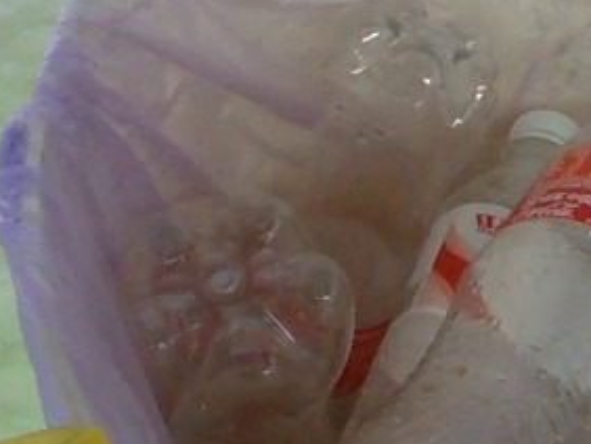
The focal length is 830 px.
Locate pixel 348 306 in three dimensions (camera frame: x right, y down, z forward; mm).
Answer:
(14, 21, 210)

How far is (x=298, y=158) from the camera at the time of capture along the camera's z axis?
0.271 metres

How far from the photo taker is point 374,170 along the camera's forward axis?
0.289 m

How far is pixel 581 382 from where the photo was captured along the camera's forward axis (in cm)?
19.1

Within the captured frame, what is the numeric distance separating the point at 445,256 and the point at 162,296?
0.111m

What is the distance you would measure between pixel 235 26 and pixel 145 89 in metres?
0.046

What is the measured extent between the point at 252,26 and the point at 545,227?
102 millimetres

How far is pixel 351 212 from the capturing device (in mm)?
292

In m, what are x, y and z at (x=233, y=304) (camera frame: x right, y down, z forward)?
(-0.014, 0.019, 0.202)

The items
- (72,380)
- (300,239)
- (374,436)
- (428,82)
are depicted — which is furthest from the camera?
(428,82)

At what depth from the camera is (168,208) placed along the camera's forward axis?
0.717 ft

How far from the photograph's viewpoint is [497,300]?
0.683 ft

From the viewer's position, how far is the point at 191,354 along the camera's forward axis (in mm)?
199

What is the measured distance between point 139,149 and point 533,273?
103mm

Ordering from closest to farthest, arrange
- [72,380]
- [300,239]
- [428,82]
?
[72,380] → [300,239] → [428,82]

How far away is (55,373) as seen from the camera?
0.133 meters

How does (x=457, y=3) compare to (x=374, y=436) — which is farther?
(x=457, y=3)

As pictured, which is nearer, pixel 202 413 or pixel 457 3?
pixel 202 413

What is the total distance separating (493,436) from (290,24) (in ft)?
0.460

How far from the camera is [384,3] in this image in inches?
10.84

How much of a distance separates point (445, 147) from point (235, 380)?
131 mm

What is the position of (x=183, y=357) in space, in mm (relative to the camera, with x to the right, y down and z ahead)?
(-25, 31, 199)

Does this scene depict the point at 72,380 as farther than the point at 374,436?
No
